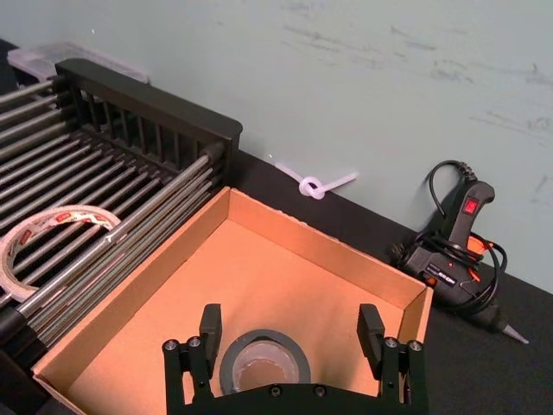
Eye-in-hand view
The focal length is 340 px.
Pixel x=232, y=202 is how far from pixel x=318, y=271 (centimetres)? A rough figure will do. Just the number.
10
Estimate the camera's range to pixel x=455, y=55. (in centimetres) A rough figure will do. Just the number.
26
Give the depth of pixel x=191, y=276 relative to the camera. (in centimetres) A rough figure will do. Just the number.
29
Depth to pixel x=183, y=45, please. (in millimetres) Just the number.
384
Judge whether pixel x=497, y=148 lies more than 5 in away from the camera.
yes
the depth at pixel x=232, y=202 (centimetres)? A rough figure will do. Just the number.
33
